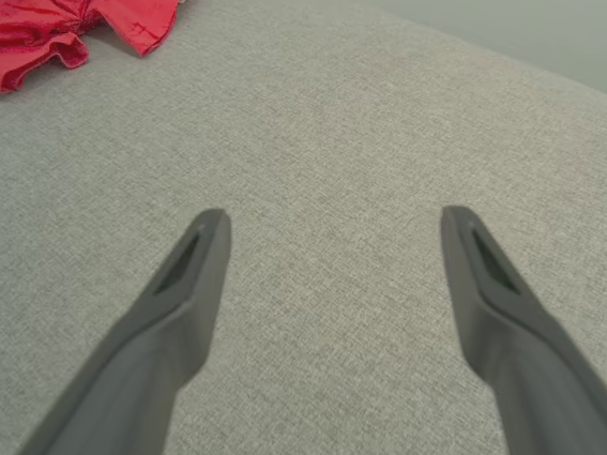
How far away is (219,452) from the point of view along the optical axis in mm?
209

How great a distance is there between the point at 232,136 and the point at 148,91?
7.9 centimetres

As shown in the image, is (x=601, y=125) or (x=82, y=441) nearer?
(x=82, y=441)

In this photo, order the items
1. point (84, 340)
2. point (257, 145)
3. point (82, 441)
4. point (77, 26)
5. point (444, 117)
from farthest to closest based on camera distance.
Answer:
point (77, 26)
point (444, 117)
point (257, 145)
point (84, 340)
point (82, 441)

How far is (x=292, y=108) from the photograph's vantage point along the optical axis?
1.119 ft

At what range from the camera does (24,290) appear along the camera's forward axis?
0.26 metres

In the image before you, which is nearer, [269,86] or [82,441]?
[82,441]

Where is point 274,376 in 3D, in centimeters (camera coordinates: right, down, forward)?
(-1.2, 6.1, 22.5)

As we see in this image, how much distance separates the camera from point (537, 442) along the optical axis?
7.0 cm

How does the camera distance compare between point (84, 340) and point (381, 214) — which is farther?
point (381, 214)

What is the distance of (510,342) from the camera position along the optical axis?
8.0 cm

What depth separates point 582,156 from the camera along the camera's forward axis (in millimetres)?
320

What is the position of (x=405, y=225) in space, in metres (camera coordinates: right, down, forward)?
(0.053, -0.001, 0.275)

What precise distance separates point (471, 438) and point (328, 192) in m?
0.14

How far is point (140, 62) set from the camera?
0.38 m

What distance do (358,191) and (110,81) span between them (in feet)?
0.64

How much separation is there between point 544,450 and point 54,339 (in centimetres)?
22.4

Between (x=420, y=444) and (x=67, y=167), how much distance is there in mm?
236

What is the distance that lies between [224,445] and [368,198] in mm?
142

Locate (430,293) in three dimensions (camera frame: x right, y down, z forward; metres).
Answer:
(0.059, 0.031, 0.249)

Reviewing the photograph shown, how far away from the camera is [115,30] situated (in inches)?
16.13

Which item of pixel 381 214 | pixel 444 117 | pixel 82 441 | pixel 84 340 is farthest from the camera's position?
pixel 444 117

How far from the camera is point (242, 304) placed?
9.69 inches
